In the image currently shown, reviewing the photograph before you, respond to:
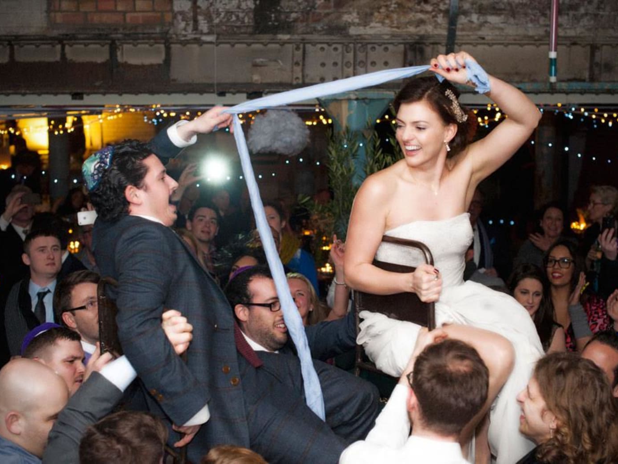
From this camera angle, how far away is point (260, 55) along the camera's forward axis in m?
7.60

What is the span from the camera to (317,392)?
3484 mm

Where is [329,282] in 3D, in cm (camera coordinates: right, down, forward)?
(17, 40, 686)

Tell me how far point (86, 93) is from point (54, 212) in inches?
61.4

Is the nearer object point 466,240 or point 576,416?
point 576,416

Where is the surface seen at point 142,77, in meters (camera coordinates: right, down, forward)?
(-1.48, -1.37, 7.70)

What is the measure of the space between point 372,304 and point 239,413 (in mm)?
783

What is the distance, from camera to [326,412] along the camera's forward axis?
3.63 meters

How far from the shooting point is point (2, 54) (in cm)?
772

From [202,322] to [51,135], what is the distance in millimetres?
7473

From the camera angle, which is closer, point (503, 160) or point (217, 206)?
point (503, 160)

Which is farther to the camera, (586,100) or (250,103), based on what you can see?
(586,100)

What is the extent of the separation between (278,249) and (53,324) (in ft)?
8.26

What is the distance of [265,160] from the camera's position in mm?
11404

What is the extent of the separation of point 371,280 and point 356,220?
261mm

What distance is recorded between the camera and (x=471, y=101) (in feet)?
24.6

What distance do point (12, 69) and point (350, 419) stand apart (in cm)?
541

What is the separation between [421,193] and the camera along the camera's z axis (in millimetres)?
3467

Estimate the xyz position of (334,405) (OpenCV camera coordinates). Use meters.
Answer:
(0.11, 0.73, 3.66)

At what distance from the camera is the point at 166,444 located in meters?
3.02

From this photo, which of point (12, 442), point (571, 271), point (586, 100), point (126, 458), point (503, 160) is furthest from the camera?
point (586, 100)

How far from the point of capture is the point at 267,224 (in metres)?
3.45

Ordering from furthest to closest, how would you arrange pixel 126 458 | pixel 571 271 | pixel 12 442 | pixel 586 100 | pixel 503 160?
pixel 586 100
pixel 571 271
pixel 503 160
pixel 12 442
pixel 126 458
